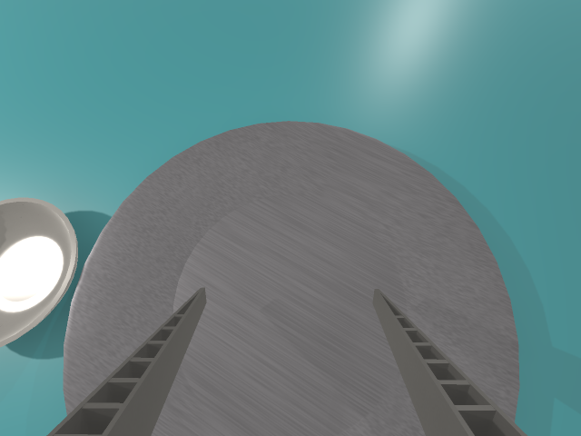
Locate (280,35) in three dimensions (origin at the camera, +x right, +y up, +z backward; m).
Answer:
(-0.010, 0.179, -0.254)

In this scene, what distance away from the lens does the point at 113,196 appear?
19.9 cm

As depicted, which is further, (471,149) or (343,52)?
(343,52)

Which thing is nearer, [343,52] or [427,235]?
[427,235]

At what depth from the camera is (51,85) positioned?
23.6 cm

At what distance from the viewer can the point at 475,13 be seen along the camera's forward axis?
261 mm

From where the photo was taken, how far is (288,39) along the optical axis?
252 mm

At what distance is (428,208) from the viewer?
6.96 inches

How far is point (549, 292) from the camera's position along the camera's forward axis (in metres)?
0.172

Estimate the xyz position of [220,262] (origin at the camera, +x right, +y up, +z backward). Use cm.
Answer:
(-4.8, -3.0, -17.7)

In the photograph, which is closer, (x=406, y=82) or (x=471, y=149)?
(x=471, y=149)

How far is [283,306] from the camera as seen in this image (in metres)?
0.167

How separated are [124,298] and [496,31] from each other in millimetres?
394

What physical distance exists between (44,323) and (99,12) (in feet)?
0.992

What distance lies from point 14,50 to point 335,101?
0.316m

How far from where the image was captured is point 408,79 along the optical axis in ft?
0.767

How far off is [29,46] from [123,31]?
9.0 cm
